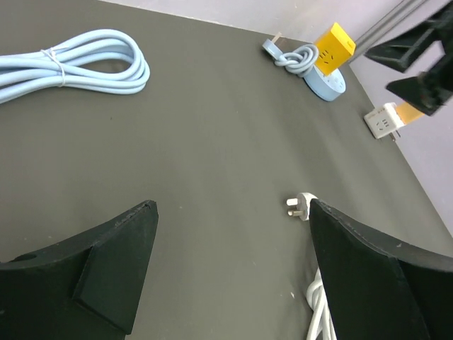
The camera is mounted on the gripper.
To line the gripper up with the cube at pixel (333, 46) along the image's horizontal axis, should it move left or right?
right
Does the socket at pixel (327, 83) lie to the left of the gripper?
No
